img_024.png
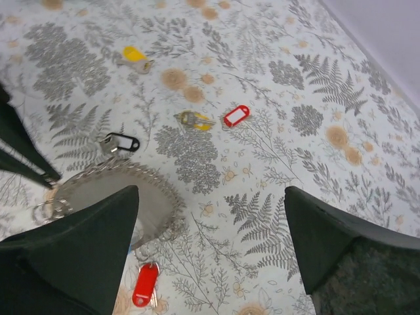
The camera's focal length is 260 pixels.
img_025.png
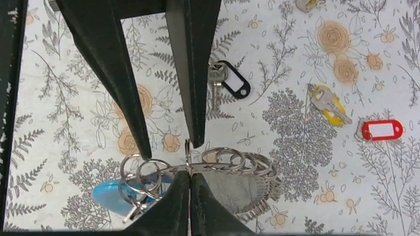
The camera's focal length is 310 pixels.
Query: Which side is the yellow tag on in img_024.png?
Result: left
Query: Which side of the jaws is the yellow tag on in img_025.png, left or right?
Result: right
